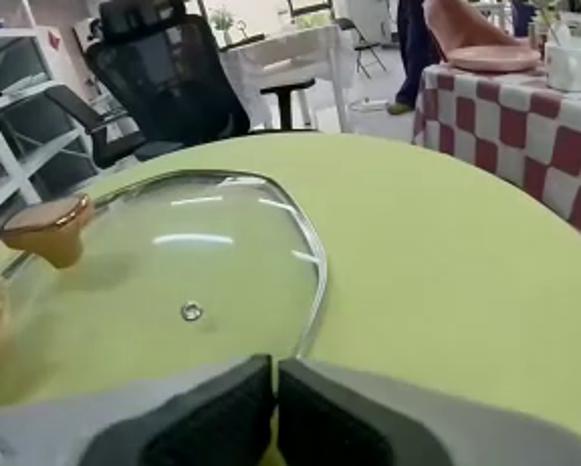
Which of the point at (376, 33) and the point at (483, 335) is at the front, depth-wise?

the point at (483, 335)

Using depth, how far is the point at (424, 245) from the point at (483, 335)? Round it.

6 centimeters

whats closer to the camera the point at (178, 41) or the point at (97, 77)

the point at (97, 77)

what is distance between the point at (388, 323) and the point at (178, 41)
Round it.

128 centimeters

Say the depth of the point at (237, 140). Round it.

37 centimeters

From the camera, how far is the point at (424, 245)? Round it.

17 centimeters

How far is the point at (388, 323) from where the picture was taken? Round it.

14 centimeters

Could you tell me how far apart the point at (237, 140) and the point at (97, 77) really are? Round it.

90 centimeters

